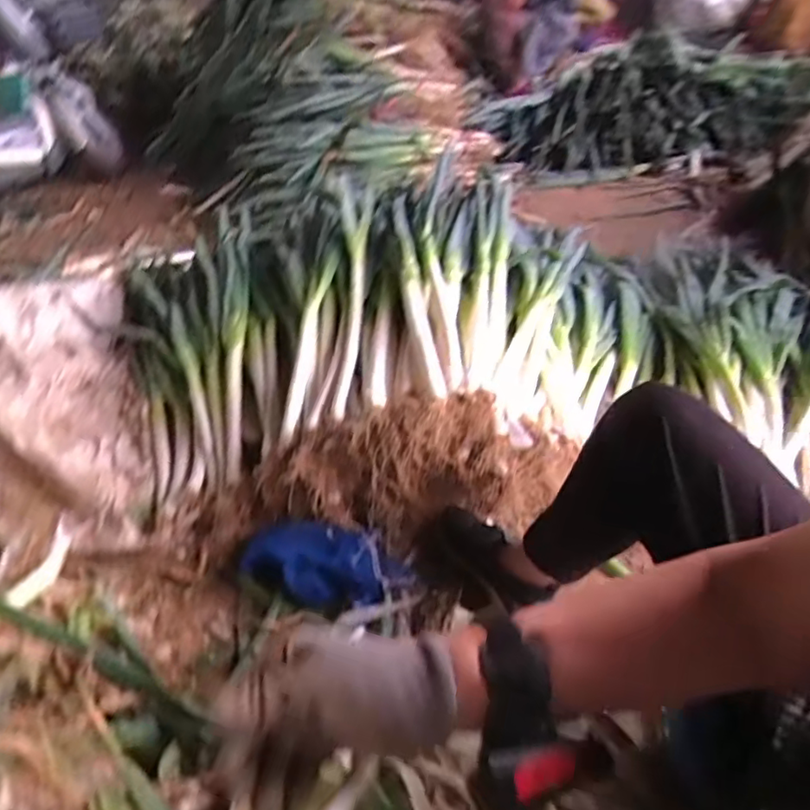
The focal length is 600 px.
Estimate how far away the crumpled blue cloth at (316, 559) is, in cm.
92.8
